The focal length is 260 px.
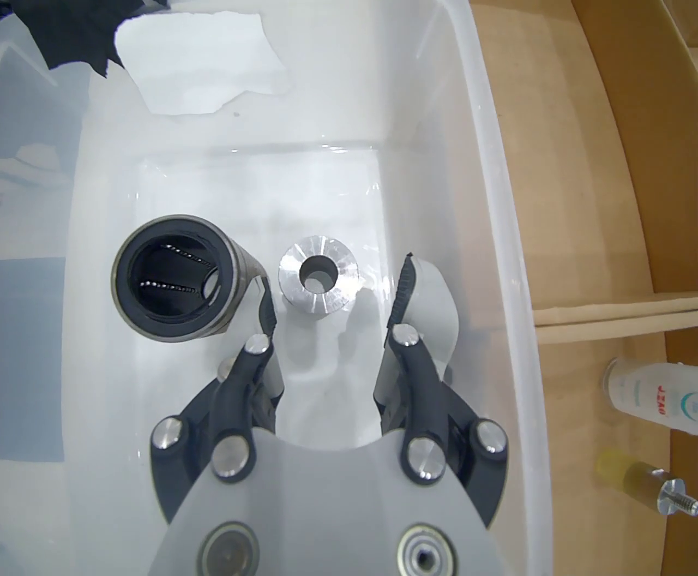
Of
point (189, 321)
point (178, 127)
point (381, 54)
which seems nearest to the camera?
point (189, 321)

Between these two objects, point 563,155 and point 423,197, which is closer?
point 423,197

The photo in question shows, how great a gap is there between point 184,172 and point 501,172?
193mm

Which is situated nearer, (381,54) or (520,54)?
(381,54)

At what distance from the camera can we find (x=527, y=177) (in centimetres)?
19.2

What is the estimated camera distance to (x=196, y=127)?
16.0cm

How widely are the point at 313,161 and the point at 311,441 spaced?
0.617 feet

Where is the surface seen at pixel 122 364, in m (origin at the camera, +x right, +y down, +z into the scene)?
(-0.138, 0.055, 0.159)

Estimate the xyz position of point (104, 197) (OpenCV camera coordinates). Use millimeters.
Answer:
(-162, -55, 172)

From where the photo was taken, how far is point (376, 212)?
0.183 meters

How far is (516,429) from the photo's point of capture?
0.255ft

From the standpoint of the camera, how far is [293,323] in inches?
6.74

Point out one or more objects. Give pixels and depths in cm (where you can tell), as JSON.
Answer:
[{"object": "clear plastic bin", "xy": [491, 179]}, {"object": "small silver metal bushing", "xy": [318, 280]}, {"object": "torn white paper scrap", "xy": [197, 60], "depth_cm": 11.5}]

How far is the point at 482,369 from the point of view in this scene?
96 mm

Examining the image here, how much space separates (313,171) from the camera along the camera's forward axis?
185mm

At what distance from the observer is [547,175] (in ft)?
0.636

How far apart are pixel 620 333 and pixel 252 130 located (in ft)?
0.767

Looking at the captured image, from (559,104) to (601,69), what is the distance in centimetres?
7.3
